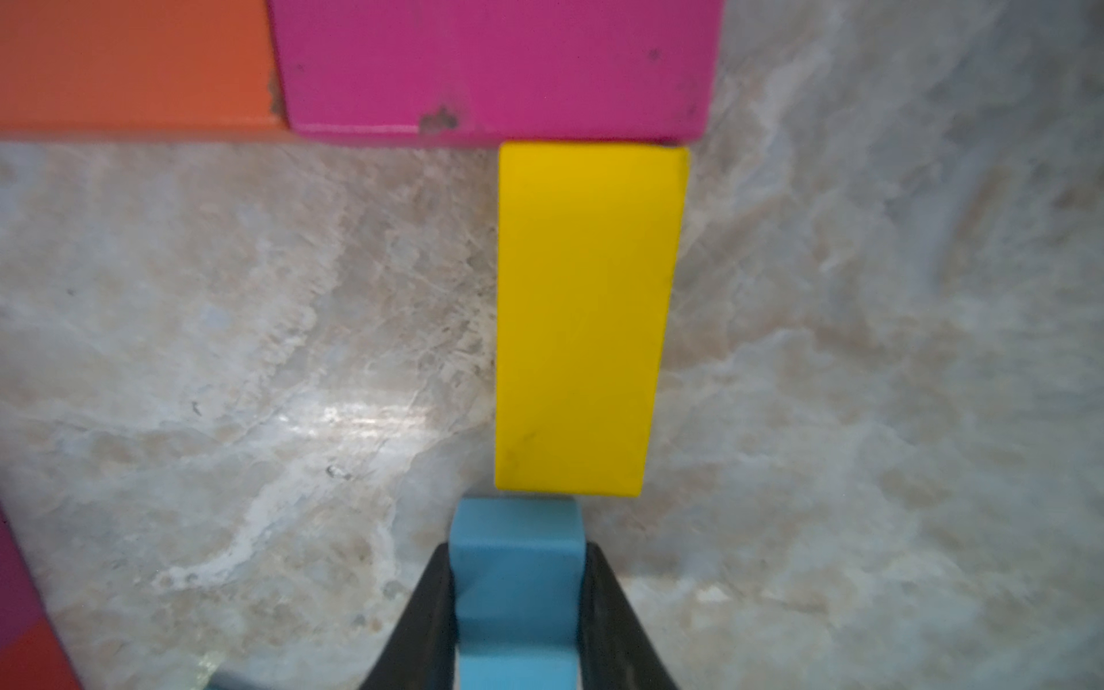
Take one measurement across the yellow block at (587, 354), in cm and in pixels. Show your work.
Physical span ≈ 5.8 cm
Opposite edges: (582, 493), (595, 143)
Span in the image = sqrt((595 - 582)^2 + (493 - 143)^2) = 350 px
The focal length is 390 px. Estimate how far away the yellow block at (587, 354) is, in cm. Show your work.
Depth = focal length * physical span / span in the image = 390 * 5.8 / 350 = 6.5 cm
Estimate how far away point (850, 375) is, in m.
0.08
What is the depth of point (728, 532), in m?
0.10
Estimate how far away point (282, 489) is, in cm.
9.6
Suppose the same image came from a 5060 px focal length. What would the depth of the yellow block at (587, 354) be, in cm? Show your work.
Depth = focal length * physical span / span in the image = 5060 * 5.8 / 350 = 83.9 cm
